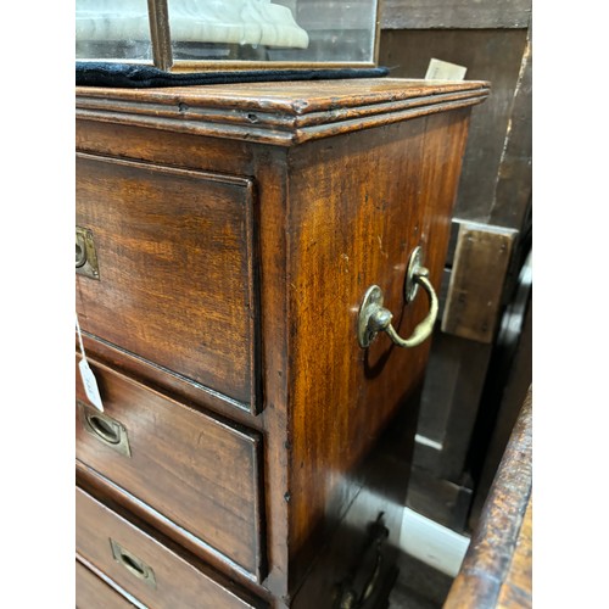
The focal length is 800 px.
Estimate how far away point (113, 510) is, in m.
0.876
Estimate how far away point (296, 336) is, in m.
0.634
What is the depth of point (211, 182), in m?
0.599
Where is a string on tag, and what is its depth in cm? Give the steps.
Location: (88, 374)
Opposite edges: (77, 313), (98, 409)
Apparent span = √((98 − 77)² + (409 − 313)²) = 98 px
Physical span ≈ 9.5 cm
Distance = focal length × physical span ÷ apparent span = 800 × 9.5 ÷ 98 = 77.6 cm
